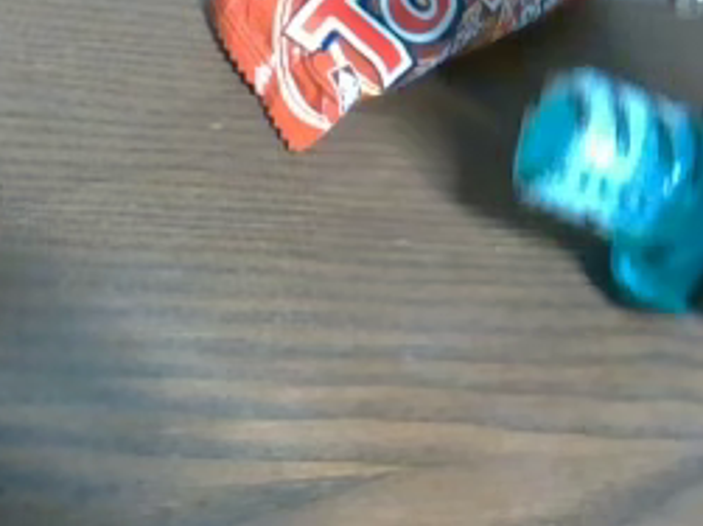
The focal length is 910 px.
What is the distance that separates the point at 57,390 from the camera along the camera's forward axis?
0.626ft

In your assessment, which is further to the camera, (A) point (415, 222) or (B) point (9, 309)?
(A) point (415, 222)

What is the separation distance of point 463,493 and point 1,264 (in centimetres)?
12.2

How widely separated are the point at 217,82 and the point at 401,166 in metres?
0.058

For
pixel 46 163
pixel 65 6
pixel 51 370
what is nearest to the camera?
pixel 51 370

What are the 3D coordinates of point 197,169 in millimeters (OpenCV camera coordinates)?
(-41, -25, 237)

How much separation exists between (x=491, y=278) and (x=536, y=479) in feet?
0.185

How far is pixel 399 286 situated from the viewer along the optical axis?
0.814 ft

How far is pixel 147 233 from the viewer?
0.221 meters

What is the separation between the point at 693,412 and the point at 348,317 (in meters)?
0.103

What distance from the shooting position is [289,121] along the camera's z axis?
252 millimetres

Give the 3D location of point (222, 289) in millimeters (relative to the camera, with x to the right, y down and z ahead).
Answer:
(-32, 7, 223)

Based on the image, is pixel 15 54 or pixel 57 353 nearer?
pixel 57 353

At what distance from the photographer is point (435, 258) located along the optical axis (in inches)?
10.18

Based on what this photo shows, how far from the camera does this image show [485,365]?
24.8 centimetres

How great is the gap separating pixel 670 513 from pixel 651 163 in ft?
0.295

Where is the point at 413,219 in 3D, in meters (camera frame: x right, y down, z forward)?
(0.015, -0.012, 0.262)

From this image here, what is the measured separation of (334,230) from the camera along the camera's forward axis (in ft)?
0.812

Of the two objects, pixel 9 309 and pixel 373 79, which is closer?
pixel 9 309

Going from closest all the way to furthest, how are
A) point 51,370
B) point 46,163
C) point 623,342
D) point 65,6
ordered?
point 51,370 → point 46,163 → point 65,6 → point 623,342

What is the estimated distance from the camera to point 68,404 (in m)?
0.190

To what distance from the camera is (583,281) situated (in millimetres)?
279

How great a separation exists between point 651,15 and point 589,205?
5.98 inches
